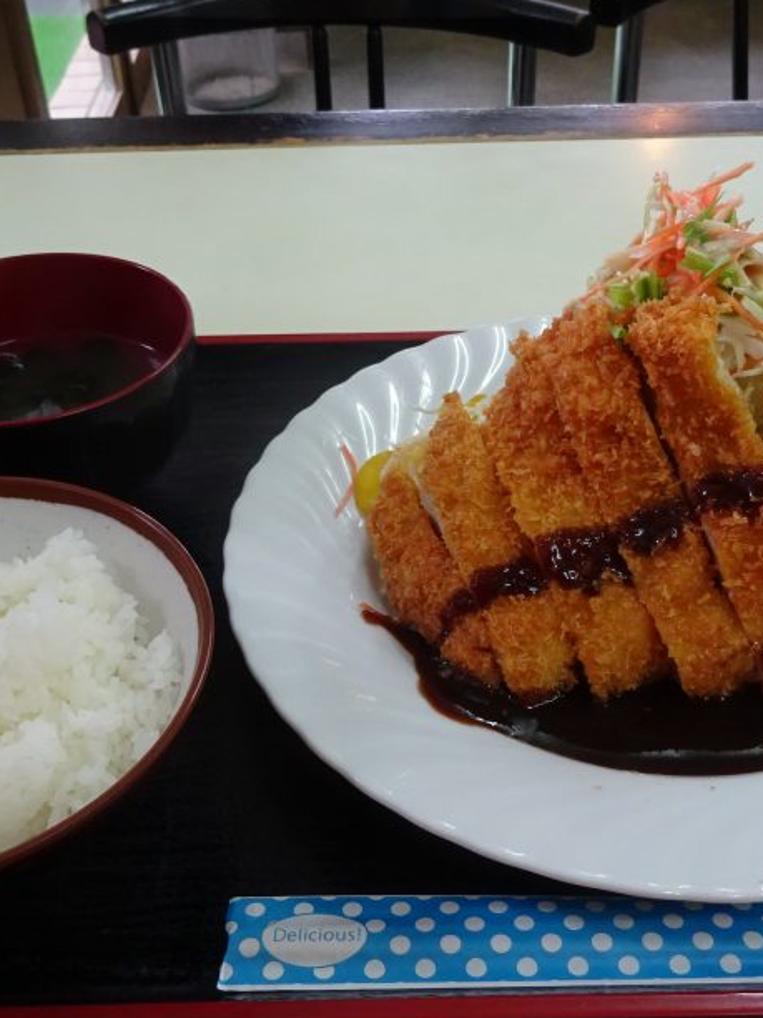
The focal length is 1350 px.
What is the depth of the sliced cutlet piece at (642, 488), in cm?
40.8
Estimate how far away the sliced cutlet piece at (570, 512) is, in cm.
40.9
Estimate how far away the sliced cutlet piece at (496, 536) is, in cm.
41.3
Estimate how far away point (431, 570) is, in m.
0.416
